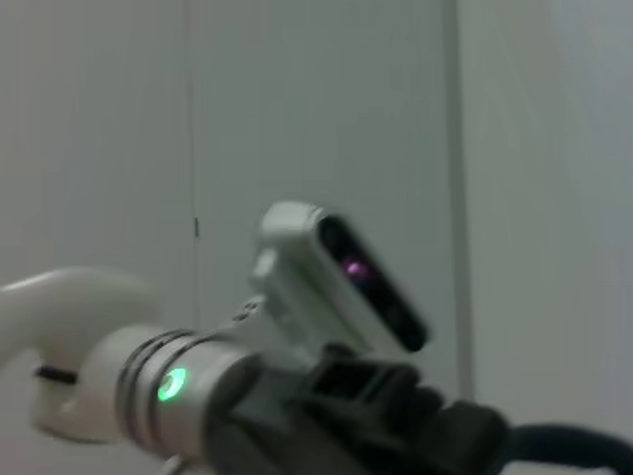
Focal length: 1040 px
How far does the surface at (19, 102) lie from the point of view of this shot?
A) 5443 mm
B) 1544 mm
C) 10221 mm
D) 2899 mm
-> B)
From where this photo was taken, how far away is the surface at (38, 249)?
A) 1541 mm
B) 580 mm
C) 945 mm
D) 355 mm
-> A)
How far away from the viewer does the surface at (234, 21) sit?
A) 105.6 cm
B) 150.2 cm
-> B)
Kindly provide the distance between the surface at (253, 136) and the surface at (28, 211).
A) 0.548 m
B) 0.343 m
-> B)
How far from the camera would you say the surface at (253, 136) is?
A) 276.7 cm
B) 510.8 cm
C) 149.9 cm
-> C)
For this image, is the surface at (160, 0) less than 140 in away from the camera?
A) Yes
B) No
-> A)
